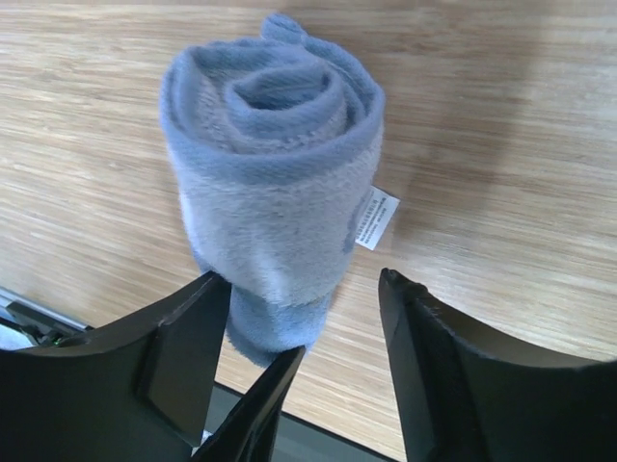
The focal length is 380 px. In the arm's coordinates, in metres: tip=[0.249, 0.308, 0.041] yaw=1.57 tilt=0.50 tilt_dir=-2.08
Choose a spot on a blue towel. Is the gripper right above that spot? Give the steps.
Blue towel: at (273, 117)
Where the gripper would land: (302, 276)
Gap right in the picture ~ 0.004 m
Gap up in the picture ~ 0.071 m
Picture right, in the arm's axes = (cos(yaw), sin(yaw)) = (cos(1.57), sin(1.57)) = (0.001, 1.000)
Picture up, in the arm's axes = (-sin(yaw), cos(yaw)) = (-1.000, 0.001)
Move = gap right * picture right + gap up * picture up = 0.004 * (0.001, 1.000) + 0.071 * (-1.000, 0.001) = (-0.071, 0.004) m
Target = tip + move = (0.249, 0.308) + (-0.071, 0.004) = (0.178, 0.312) m
Length of the move = sqrt((-0.071)**2 + 0.004**2) = 0.071 m
Lined up (within 0.02 m)? 0.071 >= 0.02, so no
